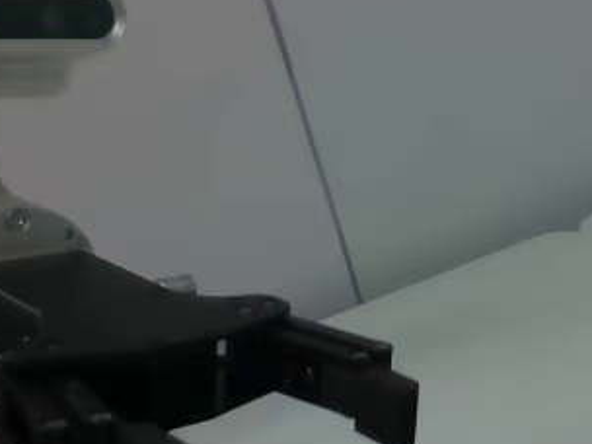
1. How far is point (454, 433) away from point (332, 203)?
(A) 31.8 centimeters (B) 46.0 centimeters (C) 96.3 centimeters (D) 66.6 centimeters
(A)
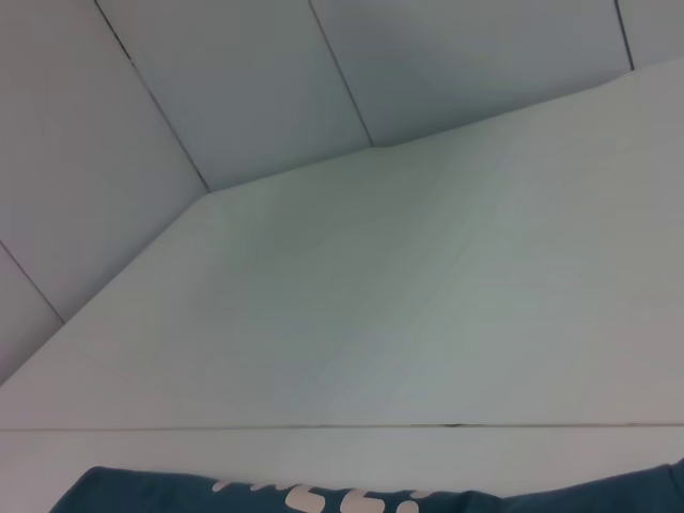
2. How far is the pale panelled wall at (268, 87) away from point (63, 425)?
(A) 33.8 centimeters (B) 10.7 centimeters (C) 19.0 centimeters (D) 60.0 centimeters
(D)
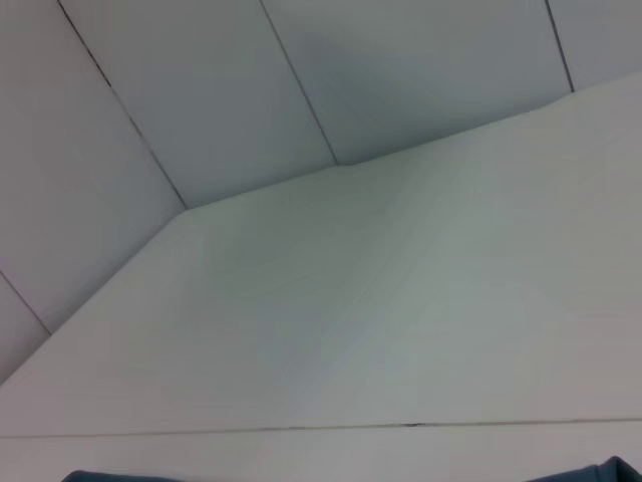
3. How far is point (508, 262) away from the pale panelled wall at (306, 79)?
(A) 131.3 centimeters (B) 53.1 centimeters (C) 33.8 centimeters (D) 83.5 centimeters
(B)
